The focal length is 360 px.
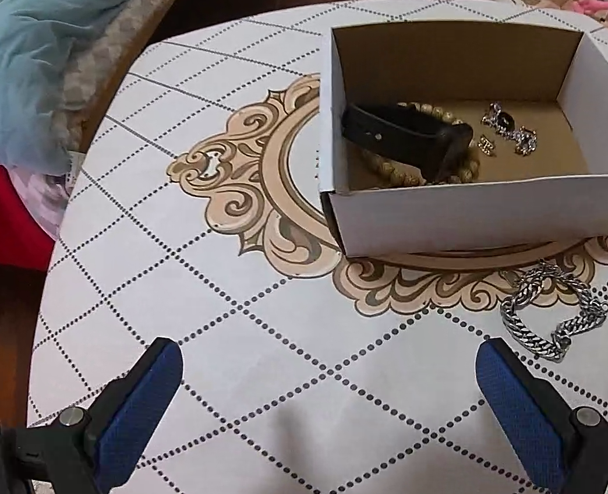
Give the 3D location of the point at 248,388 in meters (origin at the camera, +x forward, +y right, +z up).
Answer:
(0.180, -0.030, -0.076)

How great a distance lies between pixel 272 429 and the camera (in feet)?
0.554

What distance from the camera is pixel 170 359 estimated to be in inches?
4.14

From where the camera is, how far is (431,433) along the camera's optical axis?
5.95 inches

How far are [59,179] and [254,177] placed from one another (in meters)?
0.313

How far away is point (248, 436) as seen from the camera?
16.9cm

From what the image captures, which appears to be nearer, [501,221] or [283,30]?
[501,221]

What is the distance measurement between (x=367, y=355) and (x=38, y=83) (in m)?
0.439

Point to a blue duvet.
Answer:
(34, 32)

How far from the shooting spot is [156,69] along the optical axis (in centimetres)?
32.8

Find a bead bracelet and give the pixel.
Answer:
(468, 169)

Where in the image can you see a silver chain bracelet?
(555,310)

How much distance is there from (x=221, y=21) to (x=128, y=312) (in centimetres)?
131.7

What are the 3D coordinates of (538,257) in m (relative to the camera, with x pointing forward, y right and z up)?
(0.171, 0.133, -0.007)

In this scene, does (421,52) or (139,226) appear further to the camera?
(139,226)

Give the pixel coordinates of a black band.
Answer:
[406,135]

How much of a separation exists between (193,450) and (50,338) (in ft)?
0.488

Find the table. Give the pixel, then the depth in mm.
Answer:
(220, 306), 203 mm

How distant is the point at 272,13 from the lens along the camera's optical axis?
326 millimetres

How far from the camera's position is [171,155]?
26.3 centimetres

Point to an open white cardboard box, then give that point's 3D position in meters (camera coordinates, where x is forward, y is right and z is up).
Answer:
(494, 212), at (0.142, 0.084, 0.015)

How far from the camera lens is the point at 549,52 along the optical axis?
16.9cm

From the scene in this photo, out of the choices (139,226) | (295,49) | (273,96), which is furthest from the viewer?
(295,49)
